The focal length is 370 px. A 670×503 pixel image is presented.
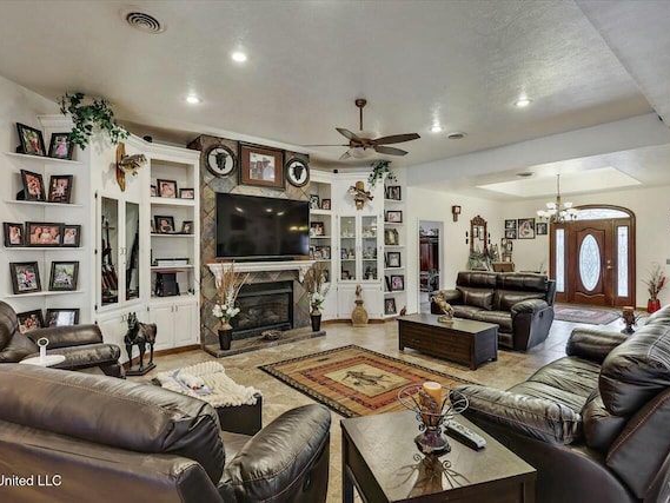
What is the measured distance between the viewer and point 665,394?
1376mm

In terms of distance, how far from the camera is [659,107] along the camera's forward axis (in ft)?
10.5

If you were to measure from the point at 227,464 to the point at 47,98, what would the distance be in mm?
4291

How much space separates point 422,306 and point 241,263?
486 cm

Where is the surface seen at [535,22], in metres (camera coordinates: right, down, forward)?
(1.41, -1.61, 2.57)

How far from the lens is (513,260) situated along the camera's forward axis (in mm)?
9797

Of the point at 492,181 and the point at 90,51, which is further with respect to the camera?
the point at 492,181

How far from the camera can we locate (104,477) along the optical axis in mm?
906

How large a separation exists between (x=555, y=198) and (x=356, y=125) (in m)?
6.72

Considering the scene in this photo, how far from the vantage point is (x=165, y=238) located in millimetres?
5156

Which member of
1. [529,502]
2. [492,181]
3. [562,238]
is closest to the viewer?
[529,502]

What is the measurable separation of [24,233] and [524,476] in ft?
14.5

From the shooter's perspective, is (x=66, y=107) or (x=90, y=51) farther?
(x=66, y=107)

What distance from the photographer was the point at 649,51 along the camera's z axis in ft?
7.35

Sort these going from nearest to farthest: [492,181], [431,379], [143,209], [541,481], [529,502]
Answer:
[529,502] < [541,481] < [431,379] < [143,209] < [492,181]

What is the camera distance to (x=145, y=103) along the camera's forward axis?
159 inches

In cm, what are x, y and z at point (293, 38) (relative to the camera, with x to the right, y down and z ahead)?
(-31, -161, 276)

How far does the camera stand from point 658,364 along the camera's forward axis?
142cm

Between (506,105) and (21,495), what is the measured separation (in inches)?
186

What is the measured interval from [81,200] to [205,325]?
2200 mm

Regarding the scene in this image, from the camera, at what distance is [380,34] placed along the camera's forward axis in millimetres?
2729

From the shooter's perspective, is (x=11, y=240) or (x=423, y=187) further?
(x=423, y=187)

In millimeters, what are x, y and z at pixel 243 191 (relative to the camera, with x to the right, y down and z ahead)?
(-1366, -893, 5456)
